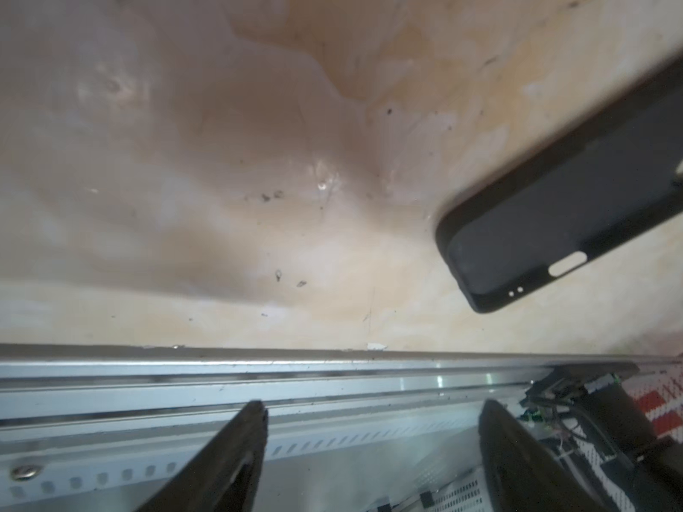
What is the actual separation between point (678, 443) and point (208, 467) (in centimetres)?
40.8

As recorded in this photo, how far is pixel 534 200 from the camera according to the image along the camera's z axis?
0.10 m

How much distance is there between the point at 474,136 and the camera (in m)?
0.09

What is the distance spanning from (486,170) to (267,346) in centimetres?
11.7

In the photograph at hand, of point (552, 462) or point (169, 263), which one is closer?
point (552, 462)

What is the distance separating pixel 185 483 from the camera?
0.216ft

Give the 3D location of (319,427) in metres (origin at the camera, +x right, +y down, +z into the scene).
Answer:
(-0.014, 0.115, 0.210)

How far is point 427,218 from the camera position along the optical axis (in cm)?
10.6

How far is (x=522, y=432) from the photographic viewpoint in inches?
2.85

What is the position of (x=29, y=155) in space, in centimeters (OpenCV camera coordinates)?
(-6.7, -2.1, 7.1)

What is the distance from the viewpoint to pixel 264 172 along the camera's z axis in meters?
0.08

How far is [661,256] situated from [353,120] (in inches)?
9.10

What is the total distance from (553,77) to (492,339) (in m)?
0.16

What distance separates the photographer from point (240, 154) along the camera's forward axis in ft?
0.26

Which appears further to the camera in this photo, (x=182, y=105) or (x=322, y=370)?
(x=322, y=370)

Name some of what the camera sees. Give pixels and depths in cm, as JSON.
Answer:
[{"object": "case", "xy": [599, 186], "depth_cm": 10.8}]

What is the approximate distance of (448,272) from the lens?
13.1 cm

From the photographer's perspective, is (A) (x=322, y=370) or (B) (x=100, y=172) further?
(A) (x=322, y=370)
